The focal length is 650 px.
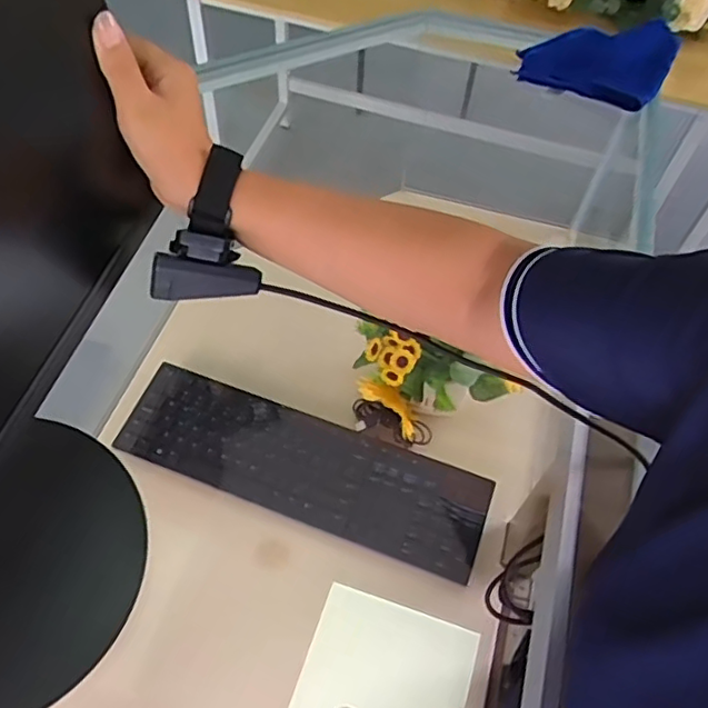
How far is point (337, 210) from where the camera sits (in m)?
0.424

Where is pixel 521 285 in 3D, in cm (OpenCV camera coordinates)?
(9.5, -3.9, 36.8)

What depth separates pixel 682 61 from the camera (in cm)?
120.4

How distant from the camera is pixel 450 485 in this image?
2.466 ft

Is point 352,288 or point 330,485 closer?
point 352,288

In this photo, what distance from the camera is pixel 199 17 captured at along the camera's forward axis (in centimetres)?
136.5

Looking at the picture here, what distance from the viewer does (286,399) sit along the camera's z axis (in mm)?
816

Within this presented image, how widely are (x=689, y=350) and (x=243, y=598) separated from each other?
0.567 meters

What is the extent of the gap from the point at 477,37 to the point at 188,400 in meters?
0.576

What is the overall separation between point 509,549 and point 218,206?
52.7 cm

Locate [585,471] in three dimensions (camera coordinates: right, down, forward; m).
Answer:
(0.175, 0.089, 0.490)

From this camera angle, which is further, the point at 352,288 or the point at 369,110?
the point at 369,110

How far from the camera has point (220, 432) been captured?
30.72 inches

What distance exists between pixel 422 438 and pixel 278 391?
18.9 cm

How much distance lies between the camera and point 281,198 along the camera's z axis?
41.5 cm

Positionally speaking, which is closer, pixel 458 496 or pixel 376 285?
pixel 376 285

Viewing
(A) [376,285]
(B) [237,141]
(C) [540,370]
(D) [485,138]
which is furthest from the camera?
(B) [237,141]

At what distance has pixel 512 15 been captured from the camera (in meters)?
1.304

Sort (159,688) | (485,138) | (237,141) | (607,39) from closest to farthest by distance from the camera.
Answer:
(159,688) → (607,39) → (485,138) → (237,141)

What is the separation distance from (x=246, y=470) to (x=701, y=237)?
149.3cm

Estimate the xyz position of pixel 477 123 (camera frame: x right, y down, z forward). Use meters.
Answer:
(0.352, -0.657, 1.850)

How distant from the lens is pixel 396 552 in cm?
71.3

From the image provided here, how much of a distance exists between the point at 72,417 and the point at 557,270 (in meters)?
0.718
